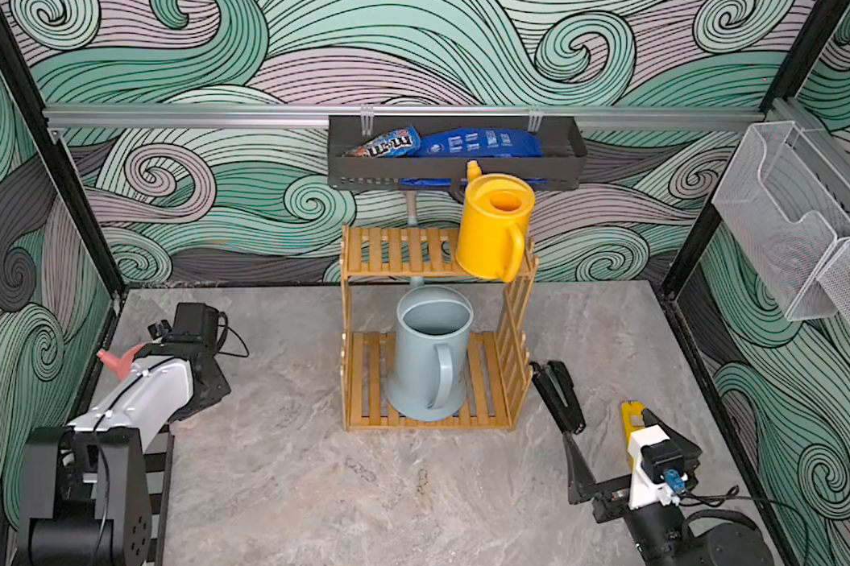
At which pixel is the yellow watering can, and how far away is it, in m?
(490, 245), 0.792 m
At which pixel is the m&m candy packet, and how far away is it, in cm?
(404, 143), 93.1 cm
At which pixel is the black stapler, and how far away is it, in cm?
(555, 385), 105.4 cm
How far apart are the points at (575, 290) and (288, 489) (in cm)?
72.3
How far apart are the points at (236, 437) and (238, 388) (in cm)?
10.7
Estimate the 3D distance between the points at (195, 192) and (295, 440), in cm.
50.8
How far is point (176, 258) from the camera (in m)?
1.217
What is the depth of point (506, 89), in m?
0.957
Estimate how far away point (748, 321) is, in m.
1.043
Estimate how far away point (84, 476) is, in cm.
52.9
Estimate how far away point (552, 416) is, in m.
1.030
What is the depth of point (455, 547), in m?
0.882
